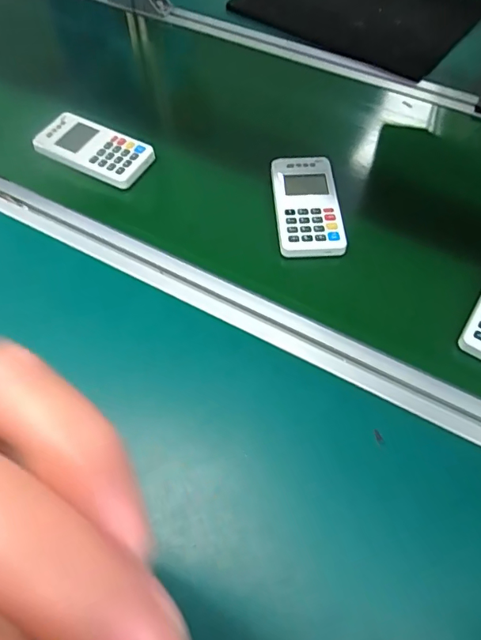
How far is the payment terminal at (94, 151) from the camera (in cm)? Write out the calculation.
Edge pixels: (42, 129), (145, 171)
Physical size: about 13.6 cm
Apparent size = sqrt((145 - 42)^2 + (171 - 129)^2) = 111 px
Focal length: about 470 px
Depth = focal length * physical size / apparent size = 470 * 13.6 / 111 = 57.6 cm
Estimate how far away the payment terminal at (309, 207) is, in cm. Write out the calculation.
Edge pixels: (302, 157), (315, 257)
Physical size: about 11.4 cm
Apparent size = sqrt((315 - 302)^2 + (257 - 157)^2) = 101 px
Depth = focal length * physical size / apparent size = 470 * 11.4 / 101 = 53.0 cm
